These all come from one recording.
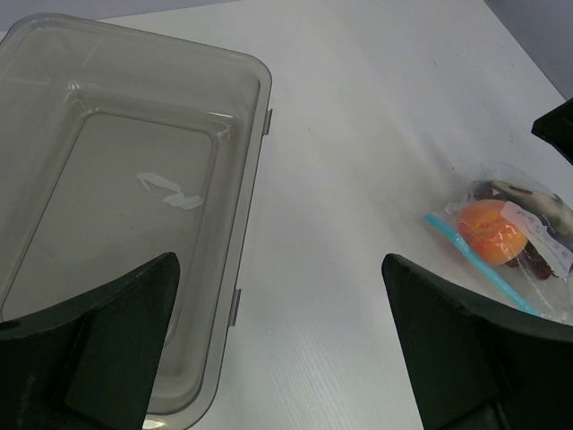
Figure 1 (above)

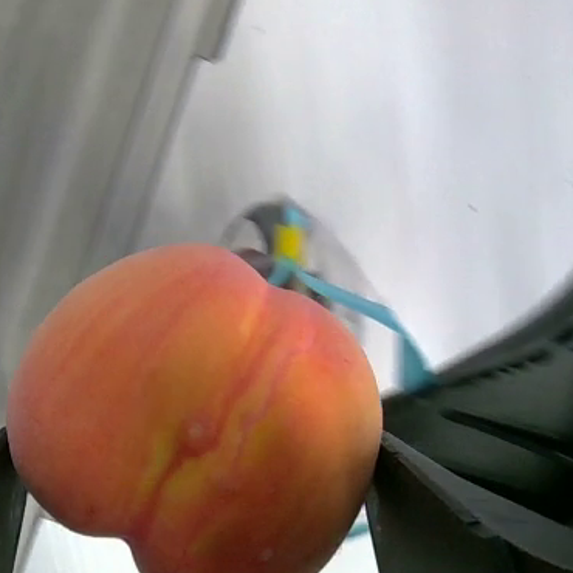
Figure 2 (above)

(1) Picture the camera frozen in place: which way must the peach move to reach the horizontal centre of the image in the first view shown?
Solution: Left.
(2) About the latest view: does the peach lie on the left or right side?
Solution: Left.
